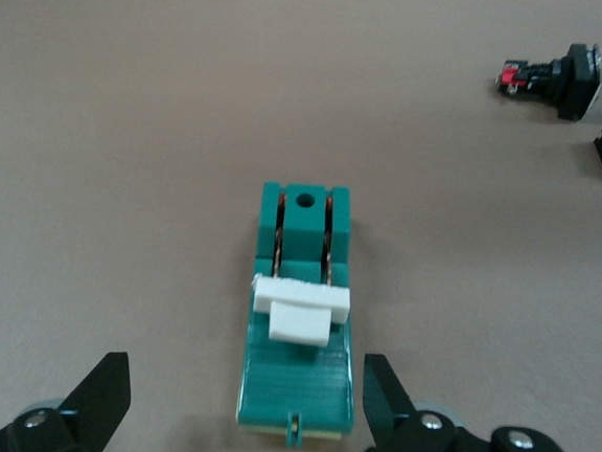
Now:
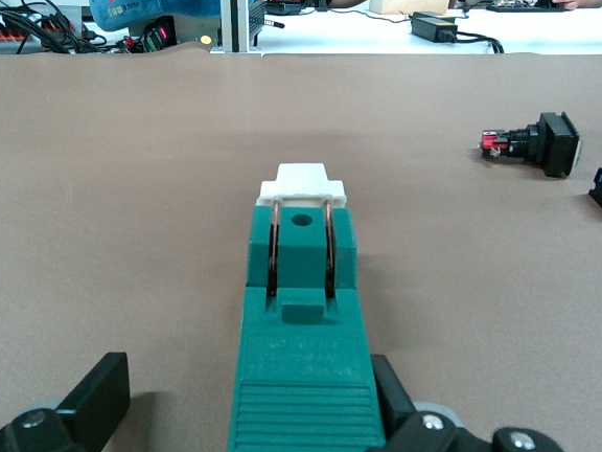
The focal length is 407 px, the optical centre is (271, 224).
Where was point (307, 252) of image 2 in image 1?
[308, 235]
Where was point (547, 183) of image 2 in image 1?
[556, 127]
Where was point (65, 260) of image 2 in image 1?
[99, 207]
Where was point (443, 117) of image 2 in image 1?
[469, 34]
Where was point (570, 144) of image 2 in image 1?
[589, 88]
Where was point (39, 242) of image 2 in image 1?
[73, 187]
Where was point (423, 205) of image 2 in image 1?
[427, 152]
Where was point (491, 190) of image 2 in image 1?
[497, 136]
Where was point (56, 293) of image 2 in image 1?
[97, 241]
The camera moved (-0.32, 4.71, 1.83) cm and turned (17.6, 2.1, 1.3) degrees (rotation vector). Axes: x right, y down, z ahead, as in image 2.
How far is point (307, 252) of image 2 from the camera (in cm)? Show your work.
In image 1: (308, 235)
Lens distortion: small
Without the rotation = (308, 235) rotated by (-17.6, -2.1, -1.3) degrees = (296, 364)
Parallax in y = 364 − 252 = 112 px
Pixels from centre = 364 − 224 = 140 px
Depth = (focal length × move down − pixels from centre × move ahead) / parallax = (407 × 4.71 − 140 × 1.83) / 112 = (1916.97 − 256.2) / 112 = 1660.77 / 112 = 14.8 cm
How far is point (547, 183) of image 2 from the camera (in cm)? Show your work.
In image 1: (556, 127)
Lens distortion: small
Without the rotation = (556, 127) rotated by (-17.6, -2.1, -1.3) degrees = (526, 249)
Parallax in y = 249 − 183 = 66 px
Pixels from centre = 249 − 224 = 25 px
Depth = (focal length × move down − pixels from centre × move ahead) / parallax = (407 × 4.71 − 25 × 1.83) / 66 = (1916.97 − 45.75) / 66 = 1871.22 / 66 = 28.4 cm
